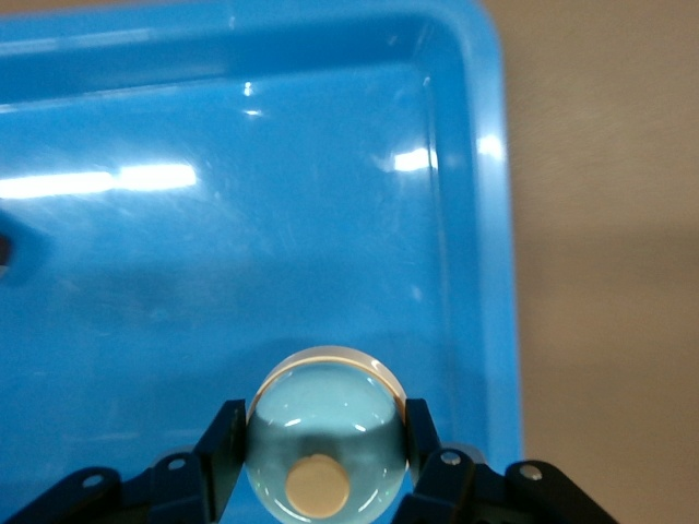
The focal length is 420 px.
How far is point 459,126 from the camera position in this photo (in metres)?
0.179

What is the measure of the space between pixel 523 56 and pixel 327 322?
0.156 meters

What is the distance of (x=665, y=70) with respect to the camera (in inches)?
7.63

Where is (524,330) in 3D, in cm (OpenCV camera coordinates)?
(8.6, 3.3, 20.9)

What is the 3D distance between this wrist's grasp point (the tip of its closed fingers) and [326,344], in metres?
0.050

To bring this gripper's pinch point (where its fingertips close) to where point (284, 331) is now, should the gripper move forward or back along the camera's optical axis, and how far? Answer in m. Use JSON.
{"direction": "forward", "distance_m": 0.046}

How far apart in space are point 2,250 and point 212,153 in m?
0.111

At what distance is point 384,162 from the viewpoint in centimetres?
20.0

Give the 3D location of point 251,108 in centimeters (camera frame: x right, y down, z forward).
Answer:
(-4.7, -7.3, 19.9)

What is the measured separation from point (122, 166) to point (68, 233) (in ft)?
0.143

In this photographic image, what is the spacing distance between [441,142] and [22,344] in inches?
9.13

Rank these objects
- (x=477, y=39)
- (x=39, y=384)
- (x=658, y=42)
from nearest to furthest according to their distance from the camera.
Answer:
1. (x=477, y=39)
2. (x=658, y=42)
3. (x=39, y=384)

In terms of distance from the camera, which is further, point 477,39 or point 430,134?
point 430,134

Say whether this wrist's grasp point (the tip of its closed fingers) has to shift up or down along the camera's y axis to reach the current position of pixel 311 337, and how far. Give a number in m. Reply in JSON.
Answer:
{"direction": "up", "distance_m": 0.023}

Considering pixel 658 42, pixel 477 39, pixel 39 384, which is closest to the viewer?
pixel 477 39

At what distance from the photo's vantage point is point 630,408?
0.212 m

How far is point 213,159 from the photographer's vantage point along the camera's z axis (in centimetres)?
20.2

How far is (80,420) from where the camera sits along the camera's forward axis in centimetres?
21.8

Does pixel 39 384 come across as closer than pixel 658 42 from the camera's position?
No

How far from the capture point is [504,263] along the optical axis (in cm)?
17.5

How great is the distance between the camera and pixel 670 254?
20.3 centimetres

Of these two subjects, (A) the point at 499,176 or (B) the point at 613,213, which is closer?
(A) the point at 499,176

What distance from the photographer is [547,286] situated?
206 mm

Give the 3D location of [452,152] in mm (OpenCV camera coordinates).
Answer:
(45, -49, 187)

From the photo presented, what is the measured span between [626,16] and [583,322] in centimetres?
14.3

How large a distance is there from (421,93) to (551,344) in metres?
0.138

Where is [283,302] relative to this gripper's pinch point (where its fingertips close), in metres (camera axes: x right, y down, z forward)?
(-0.023, -0.040, 0.044)
